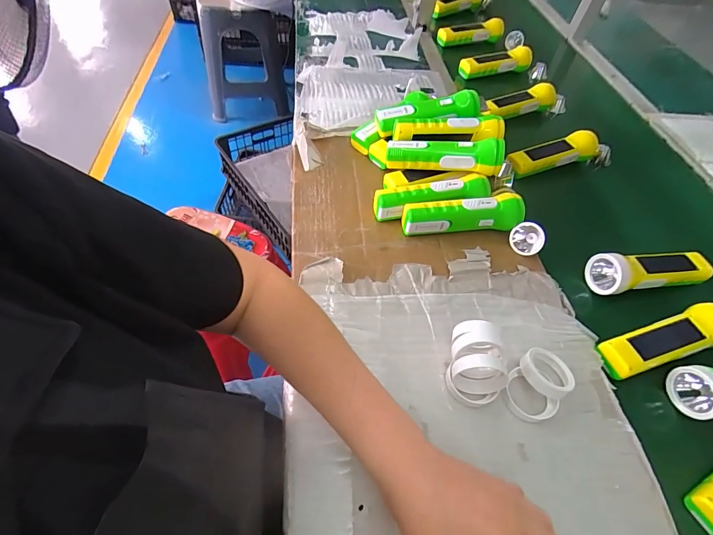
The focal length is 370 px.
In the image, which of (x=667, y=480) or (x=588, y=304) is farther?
(x=588, y=304)

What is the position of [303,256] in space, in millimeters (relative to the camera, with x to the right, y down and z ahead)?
(-67, -13, 467)

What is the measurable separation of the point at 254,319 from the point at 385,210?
249mm

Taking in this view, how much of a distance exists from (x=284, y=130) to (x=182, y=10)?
30.22 inches

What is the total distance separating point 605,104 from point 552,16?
0.799 ft

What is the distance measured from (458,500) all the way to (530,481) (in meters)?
0.13

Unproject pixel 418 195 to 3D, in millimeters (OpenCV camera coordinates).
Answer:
(83, -96, 490)

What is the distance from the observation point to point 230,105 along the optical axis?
155.7cm

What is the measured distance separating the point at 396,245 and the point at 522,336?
0.618ft

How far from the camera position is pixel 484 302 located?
44.1 centimetres

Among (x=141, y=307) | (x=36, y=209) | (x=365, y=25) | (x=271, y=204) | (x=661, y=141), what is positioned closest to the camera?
(x=36, y=209)

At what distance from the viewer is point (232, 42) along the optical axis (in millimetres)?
1539

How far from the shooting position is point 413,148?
20.12 inches

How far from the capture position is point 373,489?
0.32 meters

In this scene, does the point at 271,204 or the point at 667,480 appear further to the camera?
the point at 271,204

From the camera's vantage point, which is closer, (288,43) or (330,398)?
(330,398)

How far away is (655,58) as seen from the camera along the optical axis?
77.2cm

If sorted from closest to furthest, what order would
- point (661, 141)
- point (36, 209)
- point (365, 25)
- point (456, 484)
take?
1. point (36, 209)
2. point (456, 484)
3. point (661, 141)
4. point (365, 25)

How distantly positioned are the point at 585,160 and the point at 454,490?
55.3cm

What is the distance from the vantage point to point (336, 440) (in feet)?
1.12

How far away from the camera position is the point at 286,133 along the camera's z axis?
4.529 feet

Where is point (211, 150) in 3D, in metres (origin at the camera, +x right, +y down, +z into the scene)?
(-0.683, -0.553, 1.738)

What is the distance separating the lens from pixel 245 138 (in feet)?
4.25
